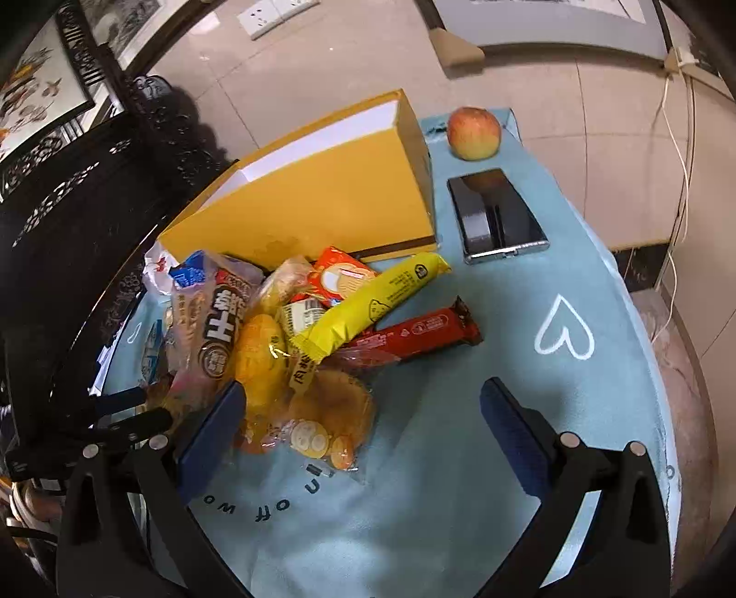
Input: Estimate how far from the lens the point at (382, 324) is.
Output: 22.2cm
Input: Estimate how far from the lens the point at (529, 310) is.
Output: 17.3cm
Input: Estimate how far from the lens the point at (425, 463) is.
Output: 13.9cm
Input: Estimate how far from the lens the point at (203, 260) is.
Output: 22.0cm
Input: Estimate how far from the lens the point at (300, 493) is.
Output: 15.2cm
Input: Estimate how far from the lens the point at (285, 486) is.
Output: 15.9cm
